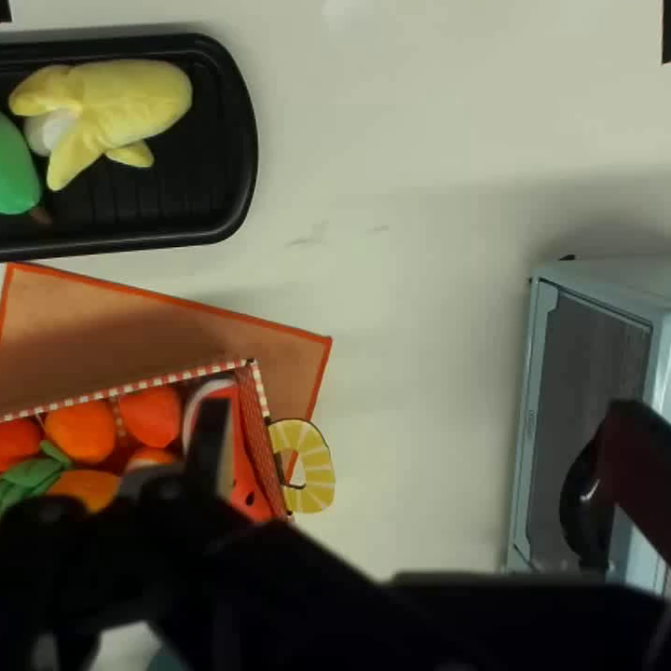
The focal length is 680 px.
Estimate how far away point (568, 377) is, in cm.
52.8
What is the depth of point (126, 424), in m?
0.540
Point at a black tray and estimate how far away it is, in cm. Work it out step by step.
Pixel: (125, 208)
Opposite edges: (72, 41), (84, 253)
Size in the image = √((84 − 72)² + (253 − 41)²) = 212 px
Actual size ≈ 15.3 cm
Depth = focal length × actual size / size in the image = 680 × 15.3 / 212 = 49.1 cm
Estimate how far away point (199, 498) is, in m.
0.114
